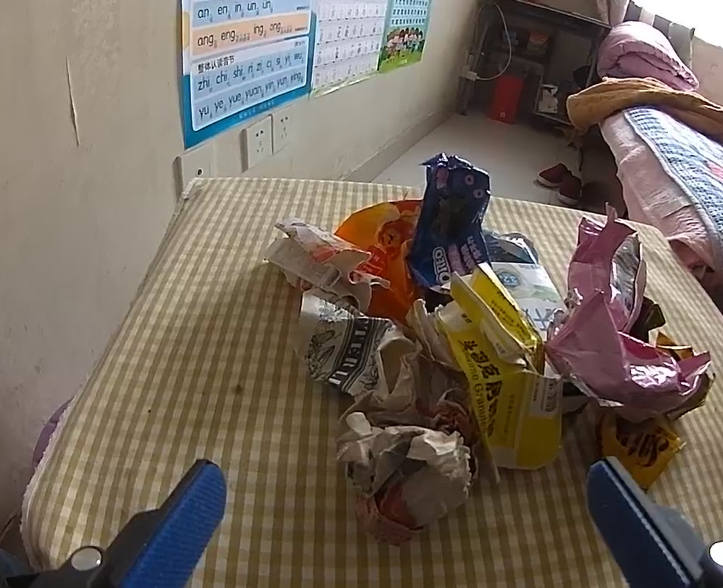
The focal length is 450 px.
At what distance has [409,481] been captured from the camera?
16.3 cm

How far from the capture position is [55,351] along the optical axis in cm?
51.6

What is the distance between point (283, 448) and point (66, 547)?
5.21 inches

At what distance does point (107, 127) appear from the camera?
1.620ft

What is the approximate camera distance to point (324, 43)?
902mm

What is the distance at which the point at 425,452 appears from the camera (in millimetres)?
153

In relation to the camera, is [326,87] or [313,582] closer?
[313,582]

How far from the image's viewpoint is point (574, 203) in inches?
58.73

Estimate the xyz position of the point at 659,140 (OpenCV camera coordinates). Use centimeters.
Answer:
(62.0, -34.7, 75.5)

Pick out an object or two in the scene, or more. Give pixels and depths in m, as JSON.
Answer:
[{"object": "yellow carton", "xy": [501, 376], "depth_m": 0.189}, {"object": "upright blue wrapper", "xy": [451, 219], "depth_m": 0.306}, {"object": "crumpled paper ball", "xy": [403, 470], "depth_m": 0.164}]

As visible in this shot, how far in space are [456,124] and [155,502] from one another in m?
2.174

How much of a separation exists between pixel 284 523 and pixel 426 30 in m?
1.662

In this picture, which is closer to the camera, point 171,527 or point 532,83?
point 171,527

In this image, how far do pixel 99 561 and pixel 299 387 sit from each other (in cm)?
19.3

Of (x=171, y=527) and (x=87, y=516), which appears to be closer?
(x=171, y=527)

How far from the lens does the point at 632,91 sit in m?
1.165

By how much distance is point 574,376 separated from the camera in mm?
186

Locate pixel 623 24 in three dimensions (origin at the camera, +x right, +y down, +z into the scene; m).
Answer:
(1.319, -1.486, 1.741)
